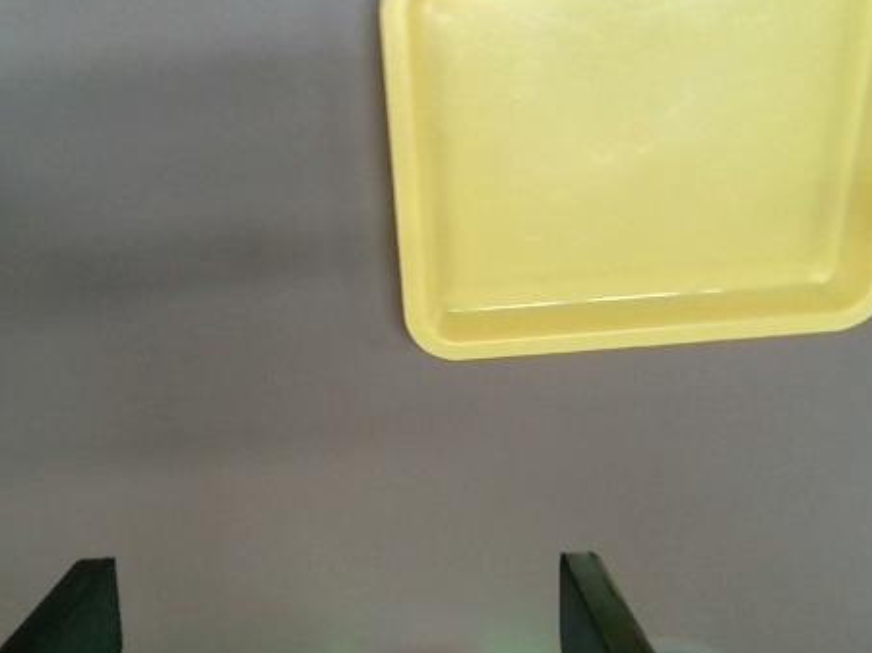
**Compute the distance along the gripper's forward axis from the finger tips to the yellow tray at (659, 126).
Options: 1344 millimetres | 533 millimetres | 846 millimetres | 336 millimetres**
336 millimetres

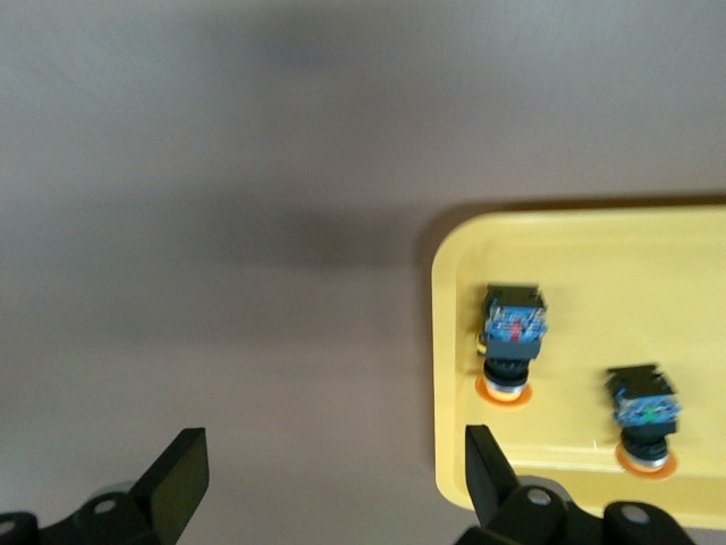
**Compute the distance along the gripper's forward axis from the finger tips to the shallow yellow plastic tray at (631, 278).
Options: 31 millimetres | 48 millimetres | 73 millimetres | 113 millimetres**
113 millimetres

